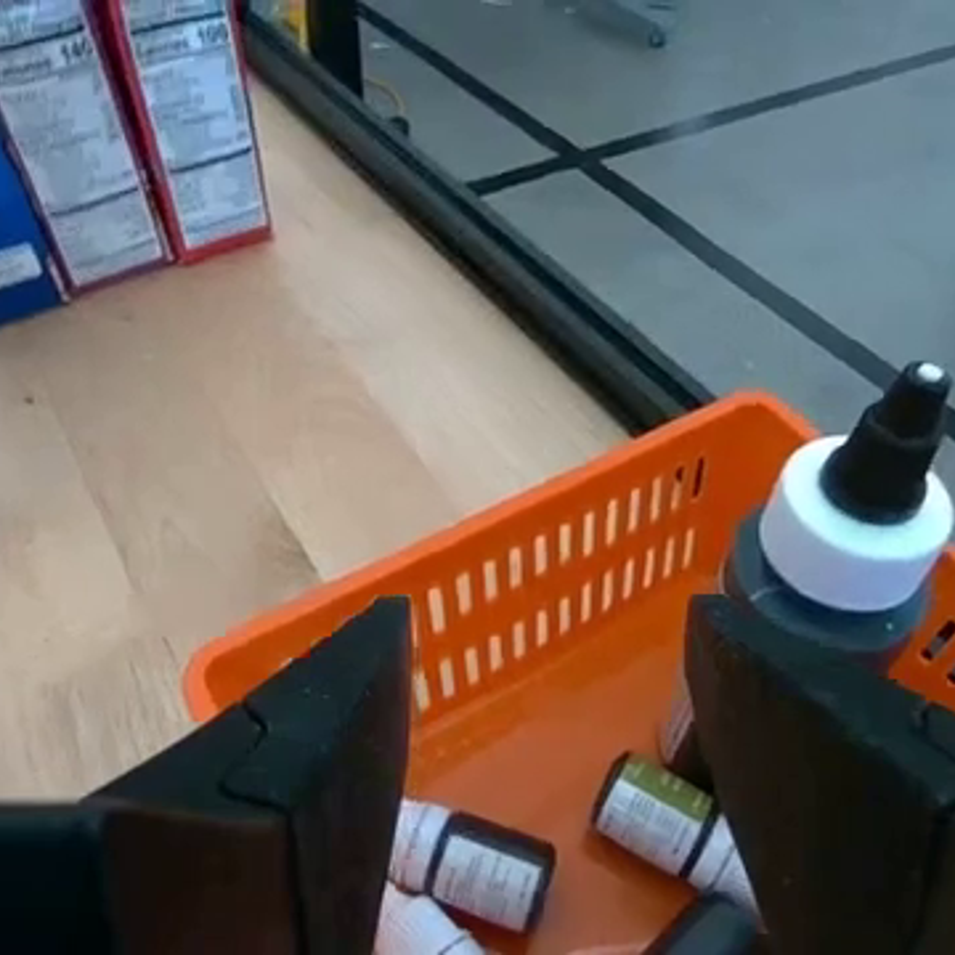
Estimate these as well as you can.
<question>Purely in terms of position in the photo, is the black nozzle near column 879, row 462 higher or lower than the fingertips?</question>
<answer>In the photo, the black nozzle near column 879, row 462 appears higher than the fingertips.</answer>
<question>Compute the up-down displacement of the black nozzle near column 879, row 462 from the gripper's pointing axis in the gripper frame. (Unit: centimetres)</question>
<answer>Should be 1.4 centimeters up.</answer>
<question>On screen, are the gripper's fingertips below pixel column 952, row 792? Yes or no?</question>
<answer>No.</answer>
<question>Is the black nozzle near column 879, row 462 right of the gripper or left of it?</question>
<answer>I'd say right.</answer>
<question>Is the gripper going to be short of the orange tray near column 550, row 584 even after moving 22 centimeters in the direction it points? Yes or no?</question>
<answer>no</answer>
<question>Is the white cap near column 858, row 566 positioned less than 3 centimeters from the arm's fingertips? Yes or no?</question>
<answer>no</answer>
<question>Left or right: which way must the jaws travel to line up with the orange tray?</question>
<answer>Right, judging by the image.</answer>
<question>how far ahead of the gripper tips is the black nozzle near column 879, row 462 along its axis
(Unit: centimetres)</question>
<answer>2.4 centimeters forward.</answer>
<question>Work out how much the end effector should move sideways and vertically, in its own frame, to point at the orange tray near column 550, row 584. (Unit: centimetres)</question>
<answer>It's 1.0 centimeters right and 4.0 centimeters down.</answer>
